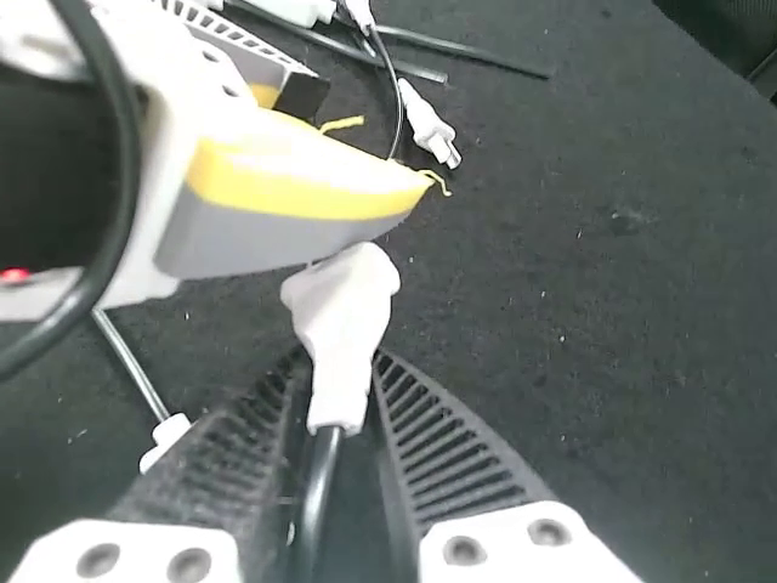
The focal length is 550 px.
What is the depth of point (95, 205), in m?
0.077
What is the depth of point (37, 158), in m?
0.070
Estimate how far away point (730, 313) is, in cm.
26.9
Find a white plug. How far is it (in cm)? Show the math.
Position in the image: (435, 136)
Edges: (403, 103), (459, 162)
Apparent span = √((459 − 403)² + (162 − 103)²) = 81 px
Real span ≈ 4.1 cm
Depth = focal length × real span ÷ apparent span = 550 × 4.1 ÷ 81 = 27.8 cm
